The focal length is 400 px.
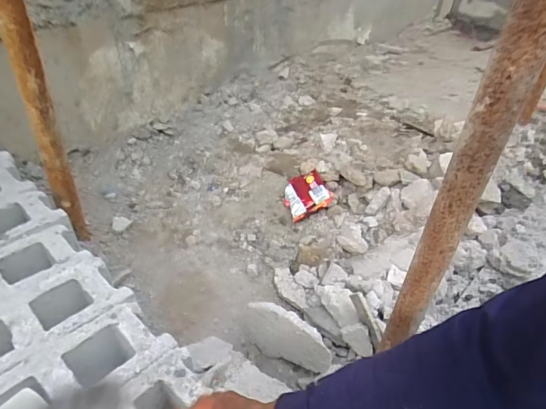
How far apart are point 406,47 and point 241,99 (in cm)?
121.5

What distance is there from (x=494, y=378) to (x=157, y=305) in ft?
2.283

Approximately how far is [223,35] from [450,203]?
3.828 feet

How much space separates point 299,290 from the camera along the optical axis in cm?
88.2

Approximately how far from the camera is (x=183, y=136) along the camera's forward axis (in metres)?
1.336

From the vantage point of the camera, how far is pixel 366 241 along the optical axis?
1007mm

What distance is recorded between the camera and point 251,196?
1136 millimetres

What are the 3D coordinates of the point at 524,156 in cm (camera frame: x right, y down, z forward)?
(76.1, -14.5, 118.2)

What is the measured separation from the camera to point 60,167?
2.734 feet

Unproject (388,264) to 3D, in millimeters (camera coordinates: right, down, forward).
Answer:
(266, 139, 895)

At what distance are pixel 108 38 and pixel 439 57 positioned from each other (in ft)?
5.774

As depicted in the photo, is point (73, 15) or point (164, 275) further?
point (73, 15)

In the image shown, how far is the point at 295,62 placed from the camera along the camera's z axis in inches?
68.13

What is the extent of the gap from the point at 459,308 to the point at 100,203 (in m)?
0.893

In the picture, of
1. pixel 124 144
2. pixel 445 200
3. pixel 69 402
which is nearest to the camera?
pixel 69 402

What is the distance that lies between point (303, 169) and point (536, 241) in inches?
25.13

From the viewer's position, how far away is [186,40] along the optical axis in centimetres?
131.2

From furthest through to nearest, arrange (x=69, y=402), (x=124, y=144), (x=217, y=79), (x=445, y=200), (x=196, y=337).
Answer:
(x=217, y=79) > (x=124, y=144) > (x=196, y=337) > (x=445, y=200) > (x=69, y=402)

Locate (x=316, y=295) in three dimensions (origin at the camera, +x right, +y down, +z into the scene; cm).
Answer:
(9.2, 19.5, 83.4)

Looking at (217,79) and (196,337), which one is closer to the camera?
(196,337)

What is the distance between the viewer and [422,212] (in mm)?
972

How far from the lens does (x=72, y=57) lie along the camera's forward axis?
1106 mm

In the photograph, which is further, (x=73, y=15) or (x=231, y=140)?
(x=231, y=140)
